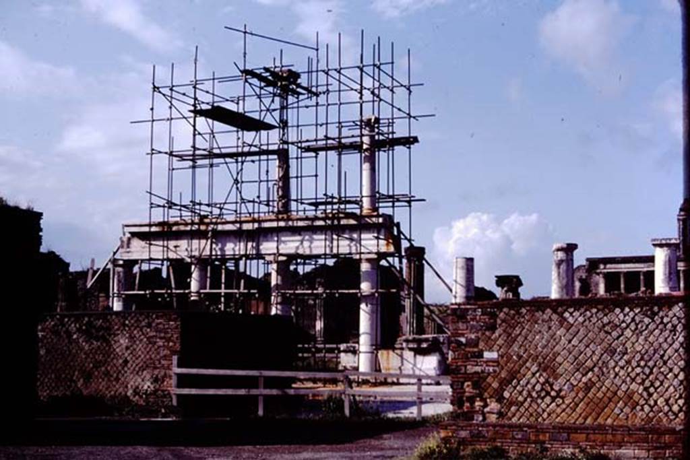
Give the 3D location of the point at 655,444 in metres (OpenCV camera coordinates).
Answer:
(3.87, 2.68, 11.54)

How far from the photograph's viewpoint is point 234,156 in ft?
113

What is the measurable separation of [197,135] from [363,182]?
6.75 meters

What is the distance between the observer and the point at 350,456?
13.7 metres

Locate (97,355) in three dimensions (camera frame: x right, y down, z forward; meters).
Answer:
(-5.74, 2.90, 21.48)

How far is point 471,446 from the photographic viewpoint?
41.2ft

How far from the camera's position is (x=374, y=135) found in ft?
107

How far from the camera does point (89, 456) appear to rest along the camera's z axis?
1338cm

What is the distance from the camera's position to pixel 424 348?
104ft

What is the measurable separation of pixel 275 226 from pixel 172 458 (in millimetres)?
18946

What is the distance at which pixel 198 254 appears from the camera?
33031 millimetres

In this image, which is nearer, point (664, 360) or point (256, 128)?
point (664, 360)

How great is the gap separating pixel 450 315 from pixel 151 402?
955cm

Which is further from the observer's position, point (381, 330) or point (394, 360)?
point (381, 330)

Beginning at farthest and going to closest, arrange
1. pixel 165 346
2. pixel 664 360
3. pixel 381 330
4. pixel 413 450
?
pixel 381 330 > pixel 165 346 > pixel 413 450 > pixel 664 360

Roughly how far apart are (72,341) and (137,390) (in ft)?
8.15

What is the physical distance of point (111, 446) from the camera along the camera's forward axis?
14.7 m

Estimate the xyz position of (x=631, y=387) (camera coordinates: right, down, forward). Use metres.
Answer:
(3.71, 2.04, 11.99)

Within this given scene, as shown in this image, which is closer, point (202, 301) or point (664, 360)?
point (664, 360)

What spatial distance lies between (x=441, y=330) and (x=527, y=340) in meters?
26.7

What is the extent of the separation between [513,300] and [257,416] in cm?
826

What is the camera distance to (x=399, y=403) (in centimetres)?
2517

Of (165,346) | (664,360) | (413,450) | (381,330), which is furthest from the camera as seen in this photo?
(381,330)
